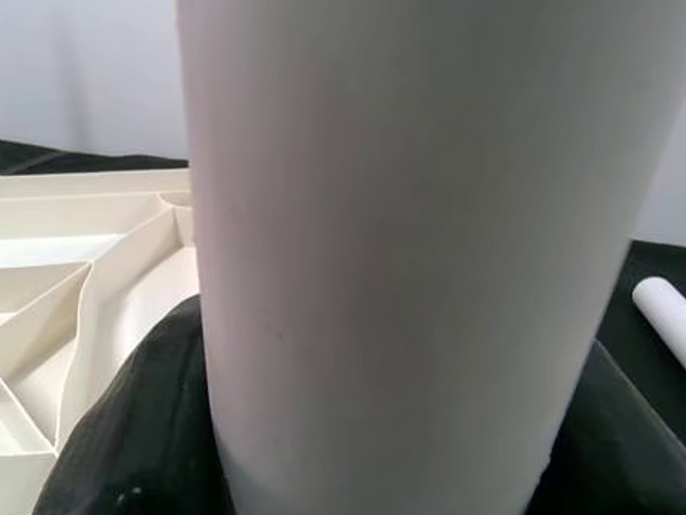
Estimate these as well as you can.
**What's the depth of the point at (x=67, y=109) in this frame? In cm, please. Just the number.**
65.2

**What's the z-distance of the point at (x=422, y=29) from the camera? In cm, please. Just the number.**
4.7

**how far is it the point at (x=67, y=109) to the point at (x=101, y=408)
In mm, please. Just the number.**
677

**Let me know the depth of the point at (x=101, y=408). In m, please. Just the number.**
0.061

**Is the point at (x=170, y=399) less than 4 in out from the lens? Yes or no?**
Yes.

